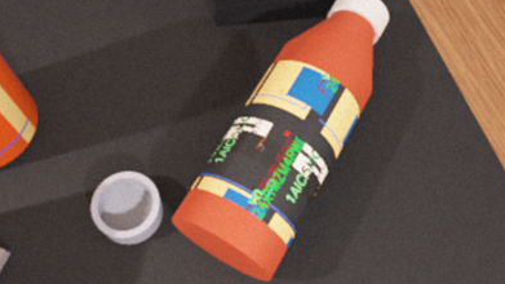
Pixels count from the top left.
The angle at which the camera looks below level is 67 degrees.
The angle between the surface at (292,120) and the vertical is 87 degrees.
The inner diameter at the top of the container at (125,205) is 2.6 cm.
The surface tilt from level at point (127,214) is 0 degrees.
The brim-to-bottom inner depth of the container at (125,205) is 1.2 cm.
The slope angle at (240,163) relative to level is 20 degrees.
